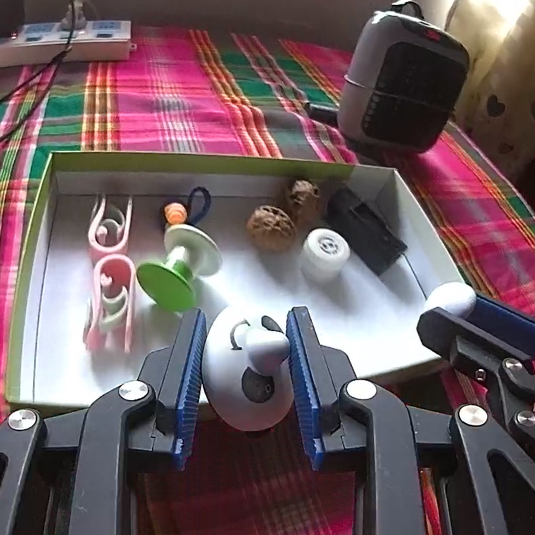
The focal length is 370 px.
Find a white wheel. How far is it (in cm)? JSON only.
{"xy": [325, 253], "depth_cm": 21.2}
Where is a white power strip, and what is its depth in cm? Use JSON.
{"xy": [40, 42], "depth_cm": 32.3}
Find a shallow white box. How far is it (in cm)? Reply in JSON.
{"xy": [37, 236], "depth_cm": 16.9}
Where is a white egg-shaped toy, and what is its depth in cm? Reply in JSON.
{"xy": [245, 382], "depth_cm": 10.2}
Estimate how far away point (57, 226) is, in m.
0.203
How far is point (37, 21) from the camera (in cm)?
44.7
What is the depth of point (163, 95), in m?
0.331
